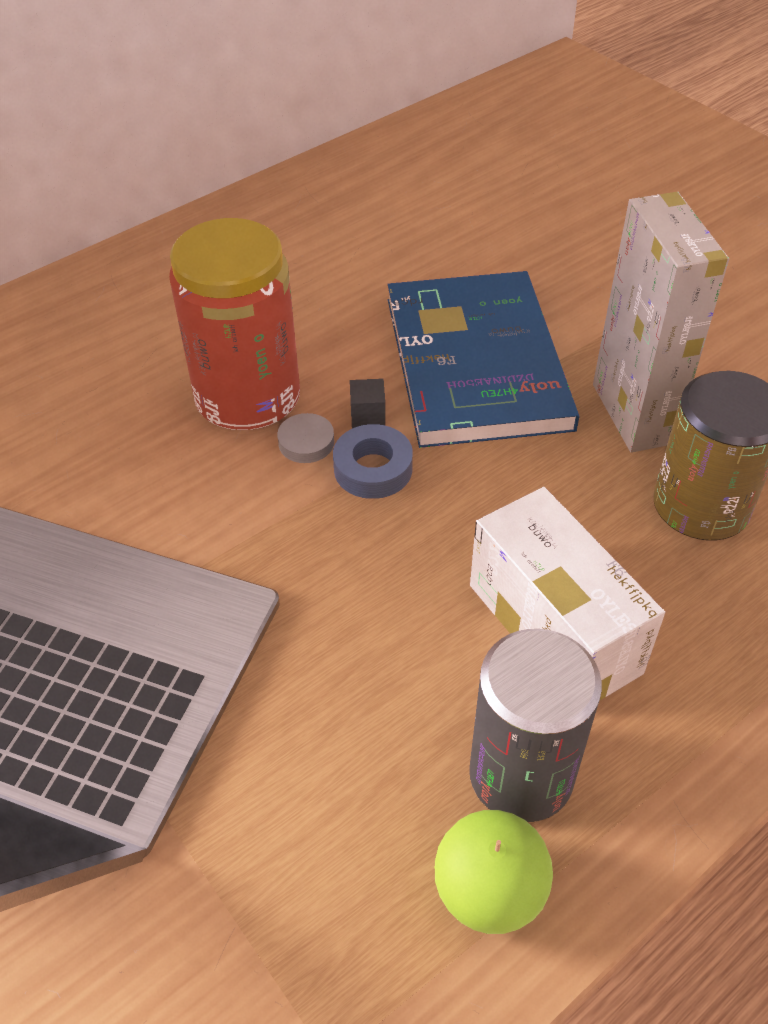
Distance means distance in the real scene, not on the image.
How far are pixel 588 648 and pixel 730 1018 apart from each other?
0.844m

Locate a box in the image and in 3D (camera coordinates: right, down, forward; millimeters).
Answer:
(657, 316), at (195, -140, 742)

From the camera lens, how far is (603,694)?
27.12 inches

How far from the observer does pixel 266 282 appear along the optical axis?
2.492 ft

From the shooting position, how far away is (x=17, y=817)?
60.0cm

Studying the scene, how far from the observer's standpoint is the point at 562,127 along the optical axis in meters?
1.158

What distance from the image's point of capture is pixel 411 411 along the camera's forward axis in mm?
870

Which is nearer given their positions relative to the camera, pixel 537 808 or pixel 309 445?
pixel 537 808

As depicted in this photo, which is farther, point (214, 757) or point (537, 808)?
point (214, 757)

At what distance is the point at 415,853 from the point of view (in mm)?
628

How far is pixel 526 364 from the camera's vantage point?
88.0 centimetres

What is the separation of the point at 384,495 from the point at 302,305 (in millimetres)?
248

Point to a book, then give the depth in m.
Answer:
(479,360), 0.884 m

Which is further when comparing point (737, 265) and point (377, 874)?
point (737, 265)

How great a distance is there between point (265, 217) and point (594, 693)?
0.675m

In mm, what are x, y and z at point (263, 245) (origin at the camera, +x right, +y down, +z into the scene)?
(-89, -198, 771)

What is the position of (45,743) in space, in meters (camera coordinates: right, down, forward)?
(-0.216, 0.148, 0.664)

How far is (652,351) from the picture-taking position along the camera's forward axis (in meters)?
0.761

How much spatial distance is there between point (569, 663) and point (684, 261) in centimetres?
30.1
